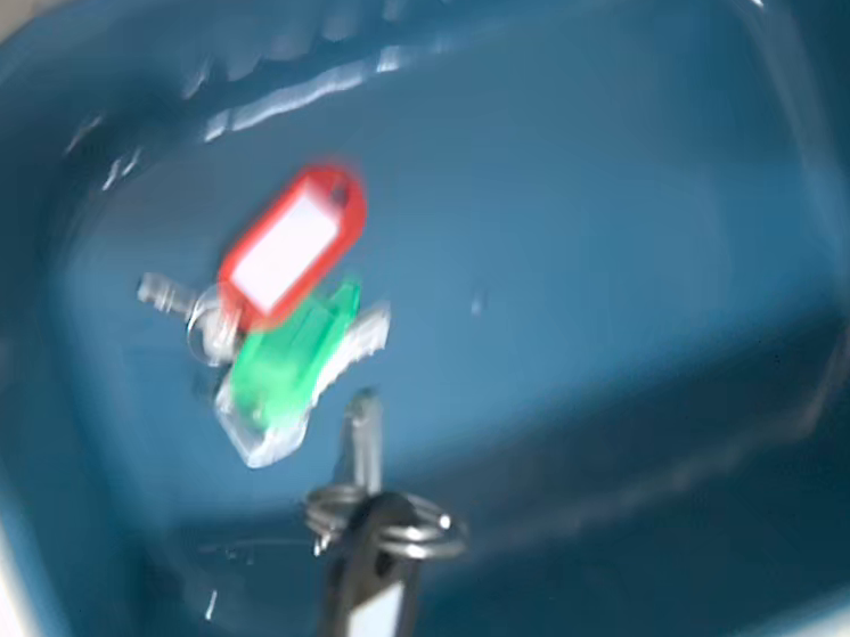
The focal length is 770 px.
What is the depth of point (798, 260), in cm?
22.3
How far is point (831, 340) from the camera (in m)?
0.226
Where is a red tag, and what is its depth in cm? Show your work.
Position in the image: (305, 233)
Edges: (232, 310), (356, 178)
Size in pixels = √((356 − 232)² + (310 − 178)²) = 181 px
Physical size ≈ 4.8 cm
Depth = focal length × physical size ÷ size in pixels = 770 × 4.8 ÷ 181 = 20.4 cm
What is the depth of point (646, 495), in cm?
22.3
